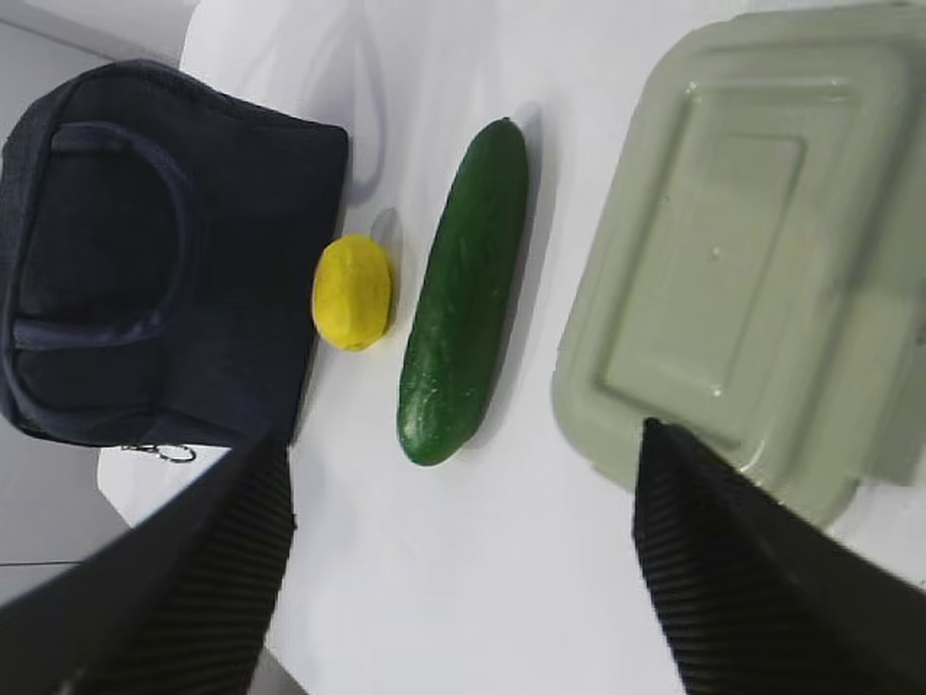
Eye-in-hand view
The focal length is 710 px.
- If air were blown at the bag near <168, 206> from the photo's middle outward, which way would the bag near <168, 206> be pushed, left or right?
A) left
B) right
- A
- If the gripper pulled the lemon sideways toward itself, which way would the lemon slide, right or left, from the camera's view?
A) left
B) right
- B
